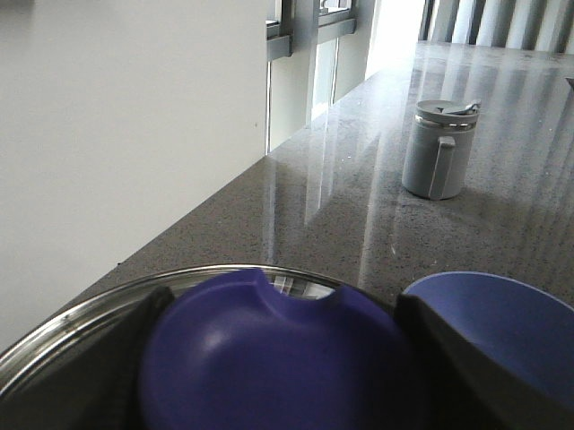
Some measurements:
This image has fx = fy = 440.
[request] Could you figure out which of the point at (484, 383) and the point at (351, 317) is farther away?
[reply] That's the point at (351, 317).
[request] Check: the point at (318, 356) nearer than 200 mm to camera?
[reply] Yes.
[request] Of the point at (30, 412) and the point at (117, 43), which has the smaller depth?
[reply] The point at (30, 412) is in front.
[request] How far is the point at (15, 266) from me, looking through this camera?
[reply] The point at (15, 266) sits about 344 mm away.
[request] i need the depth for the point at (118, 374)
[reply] The point at (118, 374) sits about 73 mm away.
